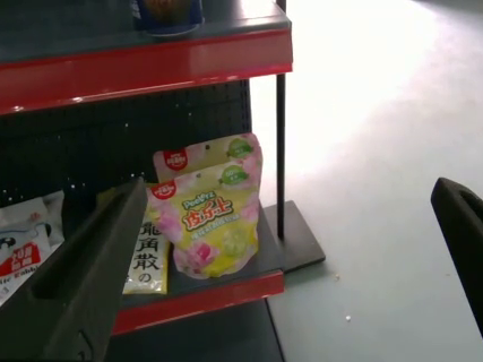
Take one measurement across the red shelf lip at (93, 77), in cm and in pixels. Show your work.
Physical size ≈ 4.0 cm
Edge pixels: (90, 53), (97, 100)
Size in the image = √((97 - 90)² + (100 - 53)²) = 48 px
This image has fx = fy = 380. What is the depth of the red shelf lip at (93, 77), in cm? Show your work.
Depth = focal length × physical size / size in the image = 380 × 4.0 / 48 = 31.7 cm
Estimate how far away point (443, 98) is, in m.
2.033
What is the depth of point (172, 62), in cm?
34.0
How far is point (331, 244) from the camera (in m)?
1.410
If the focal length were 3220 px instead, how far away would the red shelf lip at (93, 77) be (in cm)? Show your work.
Depth = focal length × physical size / size in the image = 3220 × 4.0 / 48 = 268.3 cm
